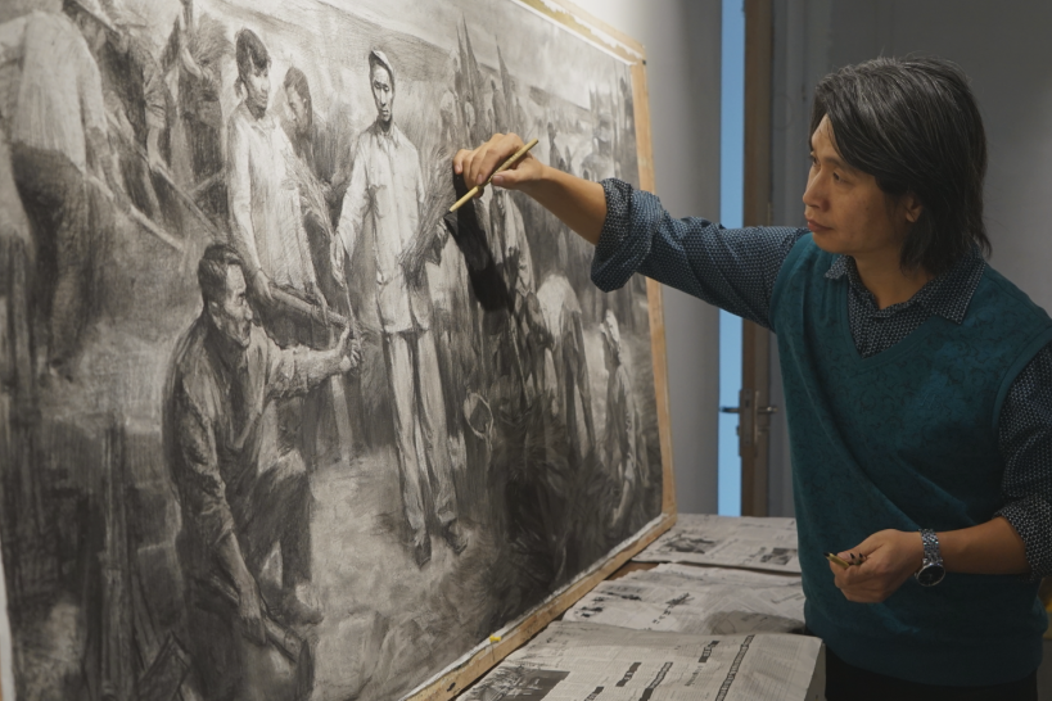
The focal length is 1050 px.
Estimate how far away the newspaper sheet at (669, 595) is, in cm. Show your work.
Edges: (566, 612), (805, 631)
Physical span ~ 37.0 cm
Span in the image = sqrt((805 - 566)**2 + (631 - 612)**2) = 240 px
Distance from the camera = focal length * physical span / span in the image = 1050 * 37.0 / 240 = 161.9 cm
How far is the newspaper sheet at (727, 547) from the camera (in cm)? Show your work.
Edges: (634, 557), (801, 570)
Physical span ~ 31.6 cm
Span in the image = sqrt((801 - 634)**2 + (570 - 557)**2) = 168 px
Distance from the camera = focal length * physical span / span in the image = 1050 * 31.6 / 168 = 197.5 cm
